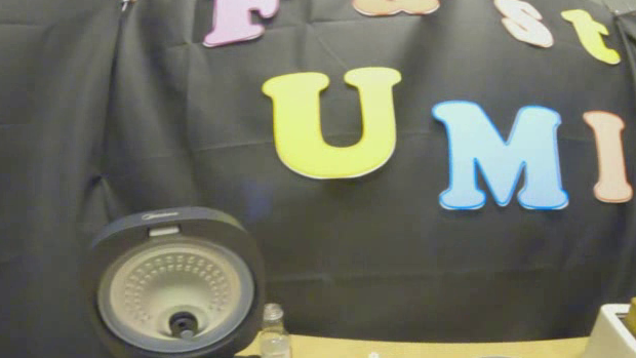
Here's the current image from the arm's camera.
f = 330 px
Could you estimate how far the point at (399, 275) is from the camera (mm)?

approximately 780 mm

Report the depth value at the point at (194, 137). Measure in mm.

approximately 873 mm

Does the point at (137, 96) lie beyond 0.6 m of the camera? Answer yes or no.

yes

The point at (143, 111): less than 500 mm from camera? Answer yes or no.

no

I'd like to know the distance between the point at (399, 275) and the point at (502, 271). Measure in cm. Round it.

approximately 29 cm

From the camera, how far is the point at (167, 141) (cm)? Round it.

approximately 88 cm

